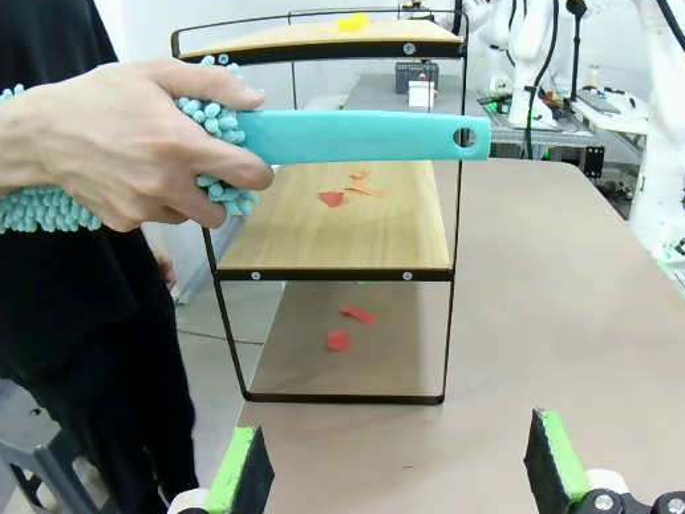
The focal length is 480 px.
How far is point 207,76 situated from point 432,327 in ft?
1.38

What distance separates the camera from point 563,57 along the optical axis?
2.54 m

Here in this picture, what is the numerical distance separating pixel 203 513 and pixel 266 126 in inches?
8.60

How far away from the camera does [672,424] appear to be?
0.41 m

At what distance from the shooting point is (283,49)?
0.31 m

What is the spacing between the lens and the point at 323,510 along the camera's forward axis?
0.37 m

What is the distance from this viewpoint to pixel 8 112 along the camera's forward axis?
0.23 meters

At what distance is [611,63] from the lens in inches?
118.88

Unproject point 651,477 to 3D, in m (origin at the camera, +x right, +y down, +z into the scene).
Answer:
(0.290, 0.204, 0.354)

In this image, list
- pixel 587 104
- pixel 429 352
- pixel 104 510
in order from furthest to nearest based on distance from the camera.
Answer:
1. pixel 587 104
2. pixel 104 510
3. pixel 429 352

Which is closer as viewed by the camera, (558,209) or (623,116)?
(558,209)

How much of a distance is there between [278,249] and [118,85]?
0.23 meters

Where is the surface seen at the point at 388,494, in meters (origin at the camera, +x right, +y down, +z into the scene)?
(0.038, 0.203, 0.377)

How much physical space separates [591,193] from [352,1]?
242.3cm

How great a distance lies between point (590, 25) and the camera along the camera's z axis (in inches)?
113.94

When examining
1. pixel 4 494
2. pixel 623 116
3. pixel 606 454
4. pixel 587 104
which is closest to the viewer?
pixel 606 454

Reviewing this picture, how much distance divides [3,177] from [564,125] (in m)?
2.20

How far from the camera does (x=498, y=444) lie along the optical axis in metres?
0.42

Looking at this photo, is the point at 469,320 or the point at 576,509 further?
the point at 469,320

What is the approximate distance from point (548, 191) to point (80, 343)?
910 mm

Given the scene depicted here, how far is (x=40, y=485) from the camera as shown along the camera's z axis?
122.3 centimetres

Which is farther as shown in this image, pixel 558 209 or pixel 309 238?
pixel 558 209

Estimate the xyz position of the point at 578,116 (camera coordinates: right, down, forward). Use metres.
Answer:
(1.150, -0.711, 2.121)
